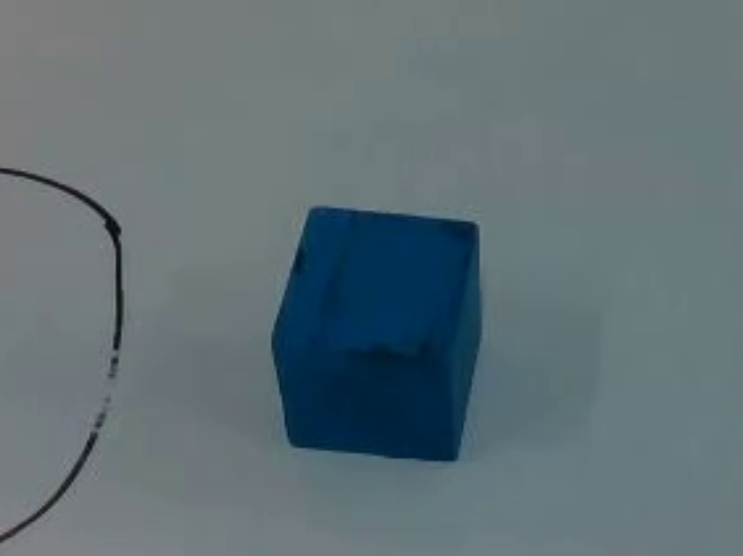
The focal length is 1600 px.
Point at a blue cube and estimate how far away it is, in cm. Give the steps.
Pixel: (380, 333)
Edge pixels: (364, 455), (389, 214)
Span in the image = sqrt((389 - 364)^2 + (455 - 214)^2) = 242 px
True span: about 6.9 cm
Distance = focal length * true span / span in the image = 1600 * 6.9 / 242 = 45.6 cm
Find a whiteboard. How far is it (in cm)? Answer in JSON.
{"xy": [515, 1], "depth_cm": 59.5}
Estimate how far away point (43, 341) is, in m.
0.489
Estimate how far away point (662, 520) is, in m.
0.446
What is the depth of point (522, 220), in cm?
52.1
